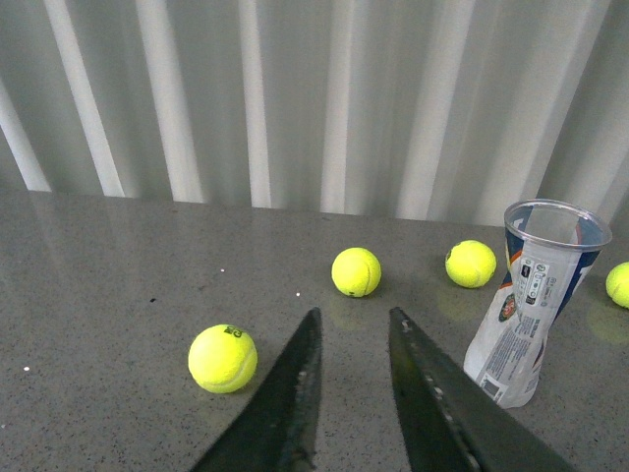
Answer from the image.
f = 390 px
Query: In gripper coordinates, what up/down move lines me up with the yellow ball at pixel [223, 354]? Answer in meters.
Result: 0.204 m down.
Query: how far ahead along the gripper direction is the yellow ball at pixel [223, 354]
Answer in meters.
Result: 0.187 m.
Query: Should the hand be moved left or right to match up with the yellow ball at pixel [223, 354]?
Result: Left.
